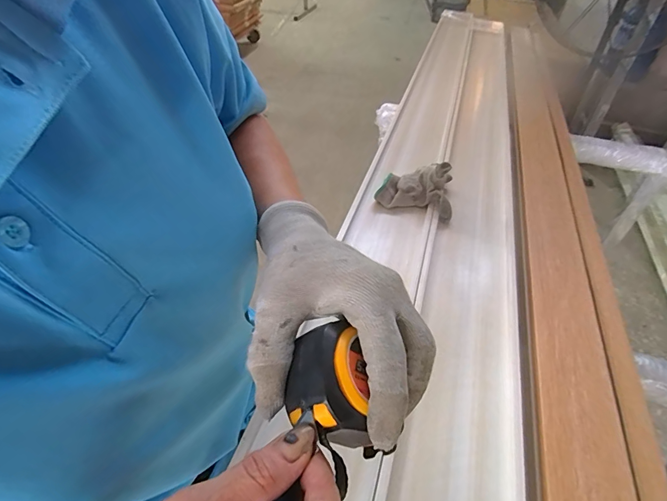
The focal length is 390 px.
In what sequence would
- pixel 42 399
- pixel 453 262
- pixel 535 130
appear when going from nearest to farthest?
pixel 42 399 < pixel 453 262 < pixel 535 130

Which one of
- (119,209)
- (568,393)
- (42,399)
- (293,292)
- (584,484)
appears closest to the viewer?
(42,399)

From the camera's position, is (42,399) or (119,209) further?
(119,209)

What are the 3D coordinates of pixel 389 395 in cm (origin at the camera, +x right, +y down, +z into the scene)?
(2.8, 7.2, 18.8)

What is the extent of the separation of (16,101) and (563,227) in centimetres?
65.8

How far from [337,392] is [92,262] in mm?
126

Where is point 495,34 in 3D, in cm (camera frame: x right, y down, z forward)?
(57.8, -76.5, 135.1)

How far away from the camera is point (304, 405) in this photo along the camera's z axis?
7.67 inches

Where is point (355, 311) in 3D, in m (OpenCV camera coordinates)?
(0.012, 0.033, 0.209)

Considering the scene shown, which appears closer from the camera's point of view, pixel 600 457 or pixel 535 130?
pixel 600 457

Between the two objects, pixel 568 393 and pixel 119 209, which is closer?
pixel 119 209

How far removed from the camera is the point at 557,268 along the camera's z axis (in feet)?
1.72

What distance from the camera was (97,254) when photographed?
0.586 ft

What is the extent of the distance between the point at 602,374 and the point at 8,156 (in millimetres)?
515

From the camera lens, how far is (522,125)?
87.5cm

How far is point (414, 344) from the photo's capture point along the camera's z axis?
8.53 inches

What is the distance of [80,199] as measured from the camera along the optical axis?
173mm

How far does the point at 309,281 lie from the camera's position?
22.2 centimetres

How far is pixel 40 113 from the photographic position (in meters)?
0.13

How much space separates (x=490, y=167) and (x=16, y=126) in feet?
2.38

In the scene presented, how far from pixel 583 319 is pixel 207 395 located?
43.6 cm

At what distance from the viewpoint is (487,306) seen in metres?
0.48

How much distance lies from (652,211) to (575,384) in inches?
69.20
